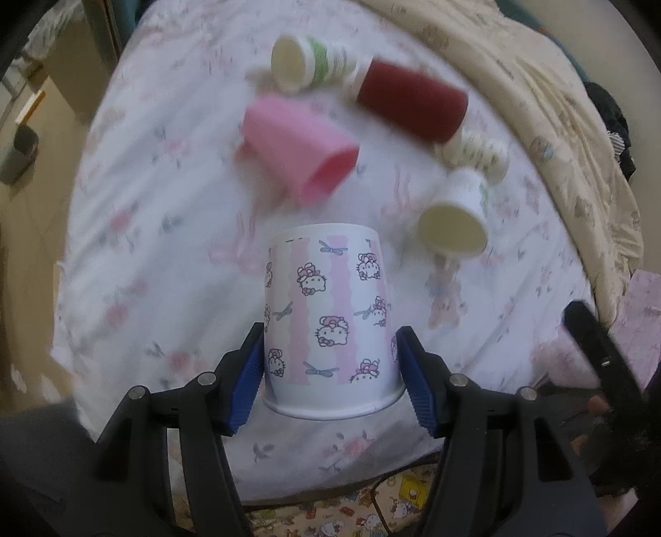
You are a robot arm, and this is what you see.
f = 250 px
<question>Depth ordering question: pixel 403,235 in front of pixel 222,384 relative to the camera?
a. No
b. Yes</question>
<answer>a. No</answer>
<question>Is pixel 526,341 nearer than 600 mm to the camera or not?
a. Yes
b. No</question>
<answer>a. Yes</answer>
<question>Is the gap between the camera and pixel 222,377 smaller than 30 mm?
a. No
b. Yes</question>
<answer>a. No</answer>
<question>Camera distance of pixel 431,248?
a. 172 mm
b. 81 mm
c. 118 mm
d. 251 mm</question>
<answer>d. 251 mm</answer>
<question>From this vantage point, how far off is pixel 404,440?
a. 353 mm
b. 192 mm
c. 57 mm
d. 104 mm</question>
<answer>b. 192 mm</answer>
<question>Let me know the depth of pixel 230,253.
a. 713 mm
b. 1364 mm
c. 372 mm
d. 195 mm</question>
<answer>d. 195 mm</answer>
